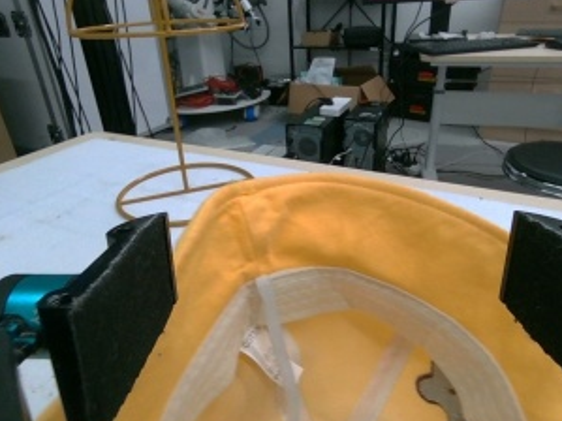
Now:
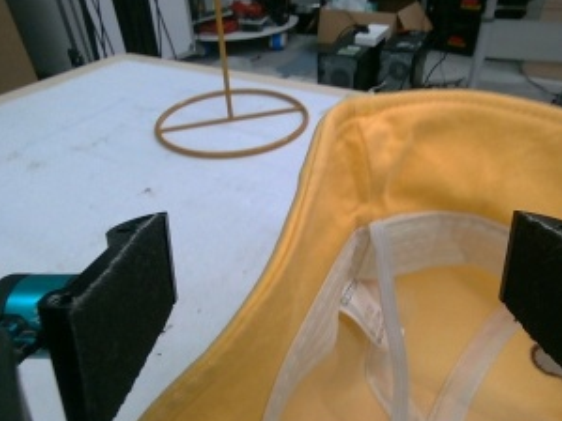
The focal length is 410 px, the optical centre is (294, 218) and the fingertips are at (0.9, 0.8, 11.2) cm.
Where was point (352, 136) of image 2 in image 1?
[234, 210]
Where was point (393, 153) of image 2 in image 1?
[271, 222]
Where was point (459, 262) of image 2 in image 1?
[344, 308]
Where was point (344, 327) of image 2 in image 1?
[248, 368]
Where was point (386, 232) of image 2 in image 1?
[271, 284]
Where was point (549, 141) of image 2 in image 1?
[391, 209]
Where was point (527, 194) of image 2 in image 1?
[379, 249]
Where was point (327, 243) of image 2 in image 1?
[214, 293]
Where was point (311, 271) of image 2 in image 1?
[197, 316]
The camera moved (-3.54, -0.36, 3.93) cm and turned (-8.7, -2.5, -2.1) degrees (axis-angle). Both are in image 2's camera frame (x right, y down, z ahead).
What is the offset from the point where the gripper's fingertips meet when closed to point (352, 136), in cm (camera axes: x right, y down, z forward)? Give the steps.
Match in image 1: (234, 210)
Lens distortion: small
Without the rotation = (234, 210) rotated by (8.7, 2.5, 2.1) degrees = (253, 145)
Disparity in x = 253 − 352 = -99 px
Pixels from centre = 253 − 294 = -41 px
Depth = (focal length × move right − pixels from centre × move ahead) ÷ disparity = (410 × (-3.54) − (-41) × 3.93) ÷ (-99) = (-1451.4 − (-161.13)) ÷ (-99) = -1290.27 ÷ (-99) = 13.0 cm
Right of the camera = (x − centre x) × depth ÷ focal length = (352 − 294) × 13.0 ÷ 410 = 1.8 cm
Down from the camera = (y − centre y) × depth ÷ focal length = (136 − 218) × 13.0 ÷ 410 = -2.6 cm
Offset = (right, down, depth) − fingertips = (1.8, -2.6, 13.0) − (0.9, 0.8, 11.2) = (0.9, -3.4, 1.8) cm
Is that point where the fingertips would close? no
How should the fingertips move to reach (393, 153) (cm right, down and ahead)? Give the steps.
Match in image 1: (271, 222)
Lens distortion: small
Without the rotation = (271, 222) rotated by (8.7, 2.5, 2.1) degrees = (290, 159)
Disparity in x = 290 − 393 = -103 px
Pixels from centre = 290 − 294 = -4 px
Depth = (focal length × move right − pixels from centre × move ahead) ÷ disparity = (410 × (-3.54) − (-4) × 3.93) ÷ (-103) = (-1451.4 − (-15.72)) ÷ (-103) = -1435.68 ÷ (-103) = 13.9 cm
Right of the camera = (x − centre x) × depth ÷ focal length = (393 − 294) × 13.9 ÷ 410 = 3.4 cm
Down from the camera = (y − centre y) × depth ÷ focal length = (153 − 218) × 13.9 ÷ 410 = -2.2 cm
Offset = (right, down, depth) − fingertips = (3.4, -2.2, 13.9) − (0.9, 0.8, 11.2) = (2.5, -3.0, 2.7) cm
Is that point where the fingertips would close? no
